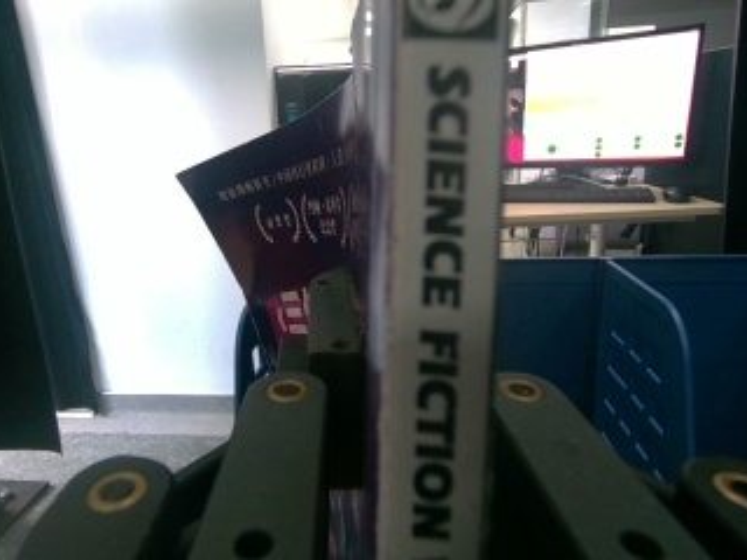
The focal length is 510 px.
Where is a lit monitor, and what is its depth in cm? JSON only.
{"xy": [608, 94], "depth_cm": 145.3}
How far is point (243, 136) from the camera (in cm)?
163.7
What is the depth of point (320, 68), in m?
1.58
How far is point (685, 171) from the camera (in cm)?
142.7
